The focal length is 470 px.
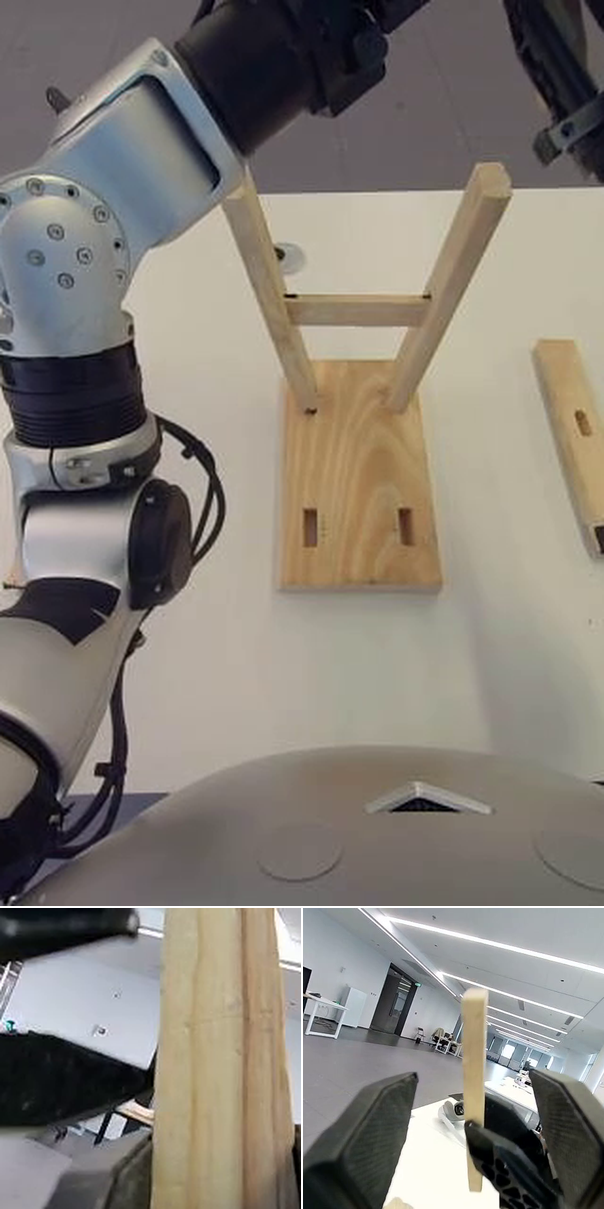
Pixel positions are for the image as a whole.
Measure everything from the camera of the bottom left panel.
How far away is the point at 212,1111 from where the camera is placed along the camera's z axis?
0.310 ft

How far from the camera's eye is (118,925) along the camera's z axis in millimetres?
107

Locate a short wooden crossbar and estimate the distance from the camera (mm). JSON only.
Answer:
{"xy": [213, 1049], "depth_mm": 101}

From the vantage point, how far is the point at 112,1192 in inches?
2.83

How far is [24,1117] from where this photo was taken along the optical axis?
148mm

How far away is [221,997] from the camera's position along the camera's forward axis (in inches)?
4.20

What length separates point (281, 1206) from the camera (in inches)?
3.28

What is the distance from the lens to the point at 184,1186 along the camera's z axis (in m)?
0.088

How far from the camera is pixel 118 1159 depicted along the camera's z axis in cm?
8.1
